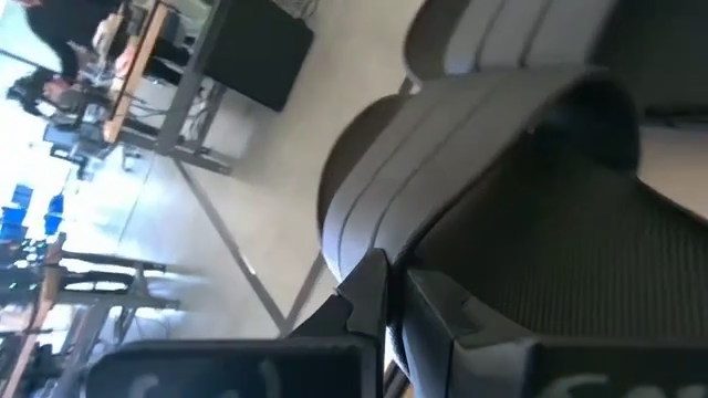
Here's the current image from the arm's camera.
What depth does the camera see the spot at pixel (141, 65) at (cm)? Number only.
225.4
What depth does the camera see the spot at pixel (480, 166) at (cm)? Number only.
11.1
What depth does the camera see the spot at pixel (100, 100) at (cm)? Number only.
251.9
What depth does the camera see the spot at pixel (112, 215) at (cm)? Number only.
385.3
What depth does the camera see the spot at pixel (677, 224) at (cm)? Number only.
12.3
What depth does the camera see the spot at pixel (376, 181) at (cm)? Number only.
12.8
